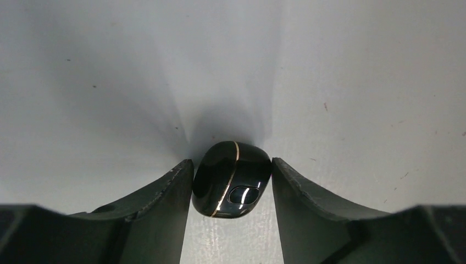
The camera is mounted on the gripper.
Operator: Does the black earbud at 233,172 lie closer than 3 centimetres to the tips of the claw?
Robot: yes
